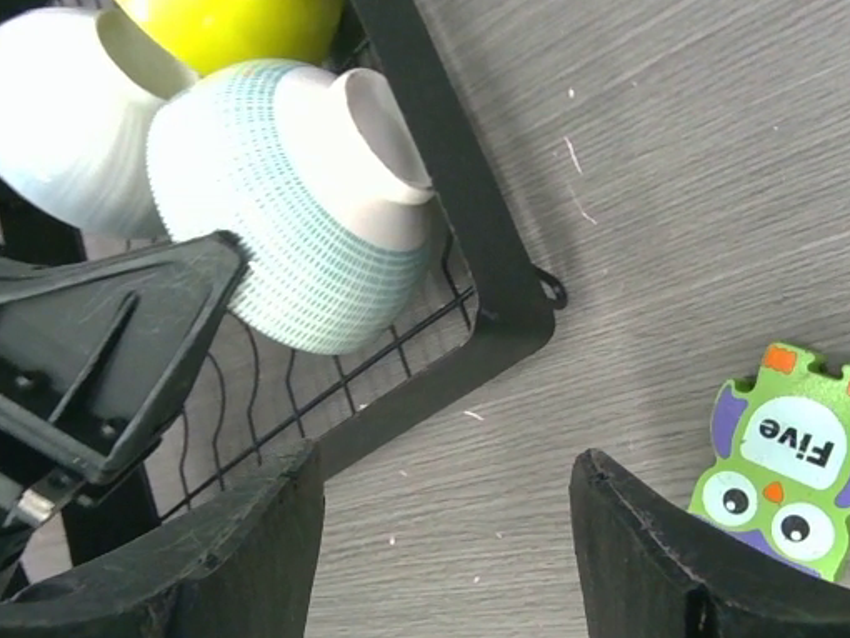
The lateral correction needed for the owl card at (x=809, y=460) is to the right.
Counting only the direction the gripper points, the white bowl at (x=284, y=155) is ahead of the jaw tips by 11.7 cm.
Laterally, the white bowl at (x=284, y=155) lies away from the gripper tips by 5.2 cm to the left.
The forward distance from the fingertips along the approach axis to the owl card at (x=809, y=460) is 3.7 cm.
